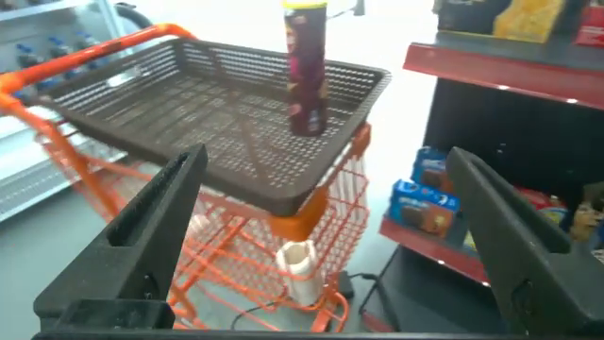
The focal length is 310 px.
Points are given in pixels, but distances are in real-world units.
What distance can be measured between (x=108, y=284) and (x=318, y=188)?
0.354m

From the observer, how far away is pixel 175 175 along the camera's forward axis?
4.23 inches

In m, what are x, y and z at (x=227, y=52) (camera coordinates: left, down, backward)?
(0.149, -0.254, -0.635)

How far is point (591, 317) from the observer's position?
0.062 metres

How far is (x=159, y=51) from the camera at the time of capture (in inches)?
26.56

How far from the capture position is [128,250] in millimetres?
76

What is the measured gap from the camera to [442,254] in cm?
67.8

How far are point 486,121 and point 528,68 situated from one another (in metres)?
0.278

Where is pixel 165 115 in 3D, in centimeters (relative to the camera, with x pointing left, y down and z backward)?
(26.7, -11.9, -61.2)

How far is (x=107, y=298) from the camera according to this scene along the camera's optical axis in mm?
65

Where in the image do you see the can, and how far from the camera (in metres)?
[306,65], 0.435 metres

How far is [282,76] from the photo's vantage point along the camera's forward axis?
589 mm

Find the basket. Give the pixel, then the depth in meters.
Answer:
(189,112), 0.611 meters

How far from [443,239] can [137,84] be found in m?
0.760

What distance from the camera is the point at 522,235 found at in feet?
0.271

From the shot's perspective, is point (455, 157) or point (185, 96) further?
point (185, 96)

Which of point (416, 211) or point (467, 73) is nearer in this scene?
point (467, 73)

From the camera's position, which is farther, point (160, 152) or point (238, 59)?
point (238, 59)

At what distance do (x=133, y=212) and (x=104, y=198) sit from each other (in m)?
0.565
